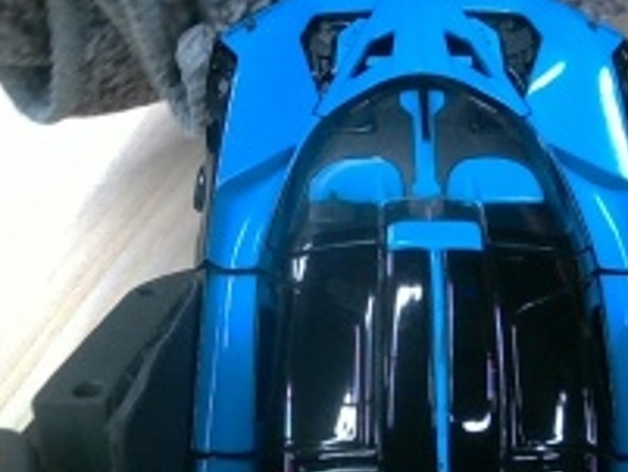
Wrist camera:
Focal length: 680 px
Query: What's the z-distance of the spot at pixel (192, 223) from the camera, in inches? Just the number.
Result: 6.9
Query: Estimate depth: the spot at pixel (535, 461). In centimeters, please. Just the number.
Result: 7.2
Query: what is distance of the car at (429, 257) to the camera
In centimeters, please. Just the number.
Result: 7.9
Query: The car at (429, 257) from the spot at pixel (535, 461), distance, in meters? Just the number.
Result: 0.026
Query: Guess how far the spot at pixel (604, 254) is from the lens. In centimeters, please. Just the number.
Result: 8.2
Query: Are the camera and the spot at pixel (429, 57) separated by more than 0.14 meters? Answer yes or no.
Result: No.
